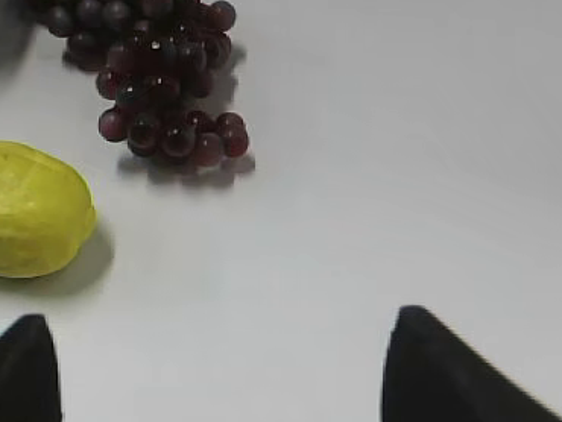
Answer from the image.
Q1. Depth comparison between the yellow lemon-like fruit at (5, 207) and the white bench at (474, 110): which is farther?
A1. white bench

Q2. i need the depth for the surface at (173, 132)
[cm]
A2. 40.1

Q3. The surface at (169, 102) — depth, in cm?
A3. 40.2

Q4. Is the surface at (237, 135) out past 72 centimetres from the camera?
A4. no

Q5. From where this photo was taken, how far away is the surface at (5, 354), in cm?
A5. 9.9

